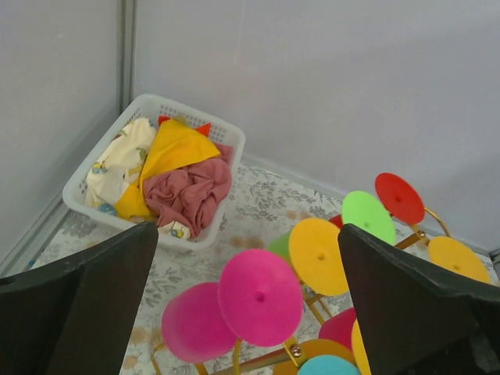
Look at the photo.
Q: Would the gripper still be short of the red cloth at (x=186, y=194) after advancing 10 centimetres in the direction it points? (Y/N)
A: Y
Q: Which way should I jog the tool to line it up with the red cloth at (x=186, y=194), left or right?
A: Confirmed: left.
